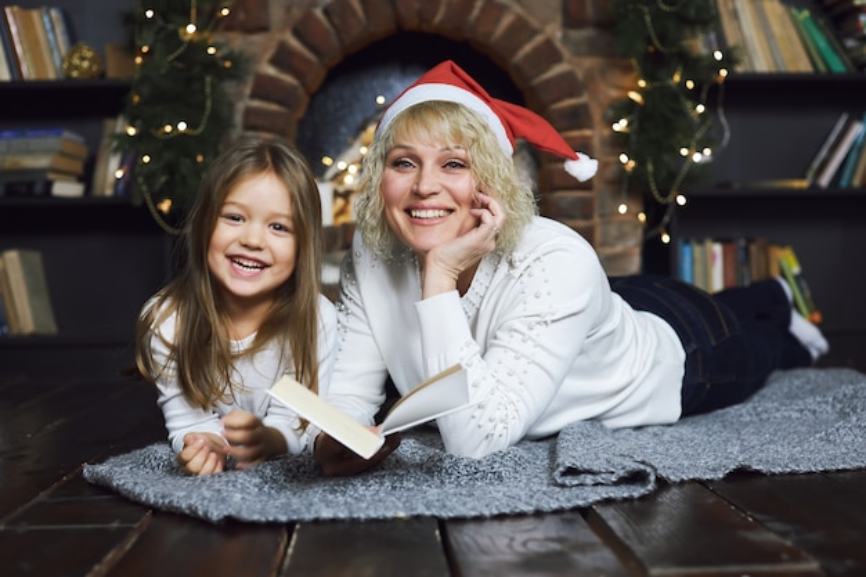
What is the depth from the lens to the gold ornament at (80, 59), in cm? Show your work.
Opposite edges: (62, 63), (102, 63)
Real size parallel to the image plane ≈ 13.2 cm
Size in pixels = 102 − 62 = 40 px
Focal length ≈ 990 px
Distance from the camera = focal length × real size ÷ size in pixels = 990 × 13.2 ÷ 40 = 326.7 cm
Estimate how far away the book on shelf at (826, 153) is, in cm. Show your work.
Opposite edges: (848, 112), (806, 183)
Real size parallel to the image plane ≈ 28.9 cm
Size in pixels = √((848 − 806)² + (183 − 112)²) = 82 px
Distance from the camera = focal length × real size ÷ size in pixels = 990 × 28.9 ÷ 82 = 348.9 cm
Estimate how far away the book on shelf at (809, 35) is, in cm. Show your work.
Opposite edges: (798, 6), (828, 71)
Real size parallel to the image plane ≈ 25.1 cm
Size in pixels = √((828 − 798)² + (71 − 6)²) = 72 px
Distance from the camera = focal length × real size ÷ size in pixels = 990 × 25.1 ÷ 72 = 345.1 cm
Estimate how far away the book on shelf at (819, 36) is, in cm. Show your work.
Opposite edges: (793, 6), (839, 73)
Real size parallel to the image plane ≈ 28.5 cm
Size in pixels = √((839 − 793)² + (73 − 6)²) = 81 px
Distance from the camera = focal length × real size ÷ size in pixels = 990 × 28.5 ÷ 81 = 348.3 cm
